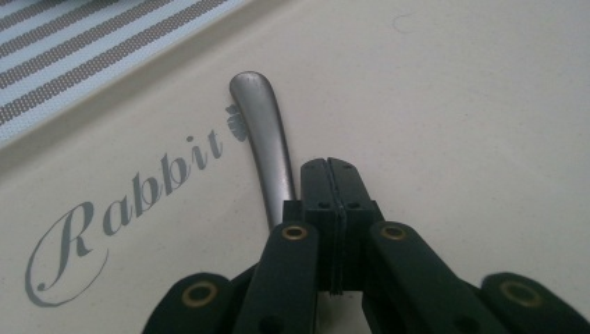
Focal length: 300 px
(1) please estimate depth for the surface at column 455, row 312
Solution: ~4.8 cm
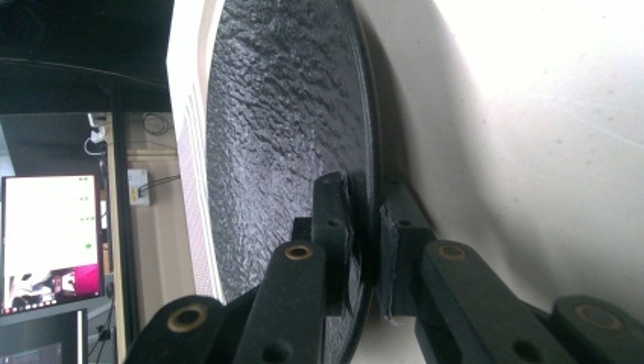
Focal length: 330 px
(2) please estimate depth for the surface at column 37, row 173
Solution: ~165.6 cm
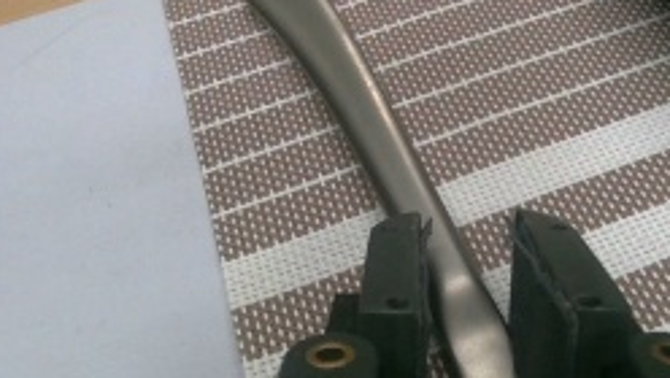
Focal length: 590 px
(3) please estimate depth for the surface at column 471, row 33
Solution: ~14.7 cm
